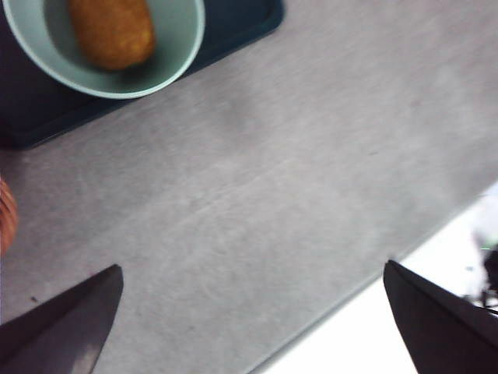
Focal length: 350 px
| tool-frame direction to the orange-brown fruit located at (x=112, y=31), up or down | Up. |
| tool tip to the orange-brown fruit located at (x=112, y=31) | 208 mm. |
